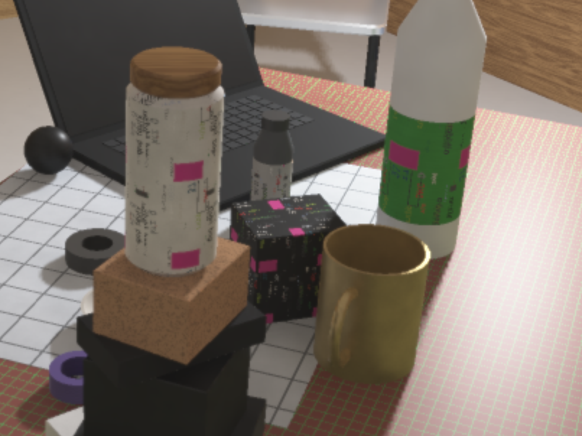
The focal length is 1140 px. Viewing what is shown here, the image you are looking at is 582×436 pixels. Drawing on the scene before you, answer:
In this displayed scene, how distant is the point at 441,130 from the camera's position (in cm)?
113.1

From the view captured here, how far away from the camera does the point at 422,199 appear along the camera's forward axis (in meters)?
1.167

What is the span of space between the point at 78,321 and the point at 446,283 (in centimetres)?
48.7

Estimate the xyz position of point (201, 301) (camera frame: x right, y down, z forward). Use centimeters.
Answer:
(-5.8, 5.3, 73.2)

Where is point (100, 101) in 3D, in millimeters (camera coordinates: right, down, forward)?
(-237, -144, 1401)

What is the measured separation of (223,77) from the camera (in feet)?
5.054

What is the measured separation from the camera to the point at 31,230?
46.97 inches

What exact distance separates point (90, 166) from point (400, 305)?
51.5 centimetres

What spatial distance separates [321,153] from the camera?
4.568 feet

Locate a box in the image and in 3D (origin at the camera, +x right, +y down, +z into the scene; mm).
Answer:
(171,302), at (-76, 54, 722)

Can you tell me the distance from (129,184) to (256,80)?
2.893 ft

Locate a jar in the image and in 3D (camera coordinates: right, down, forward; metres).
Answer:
(172,160), at (-0.073, -0.035, 0.694)

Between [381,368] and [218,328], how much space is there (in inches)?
10.15

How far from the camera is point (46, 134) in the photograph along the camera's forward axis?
1284 millimetres

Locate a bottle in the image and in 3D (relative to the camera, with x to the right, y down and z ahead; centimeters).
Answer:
[432, 110], at (13.9, -10.6, 112.2)

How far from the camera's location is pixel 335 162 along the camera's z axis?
138.7cm

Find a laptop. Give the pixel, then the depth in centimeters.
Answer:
[162,10], 148.5 centimeters

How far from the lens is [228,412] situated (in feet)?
2.661
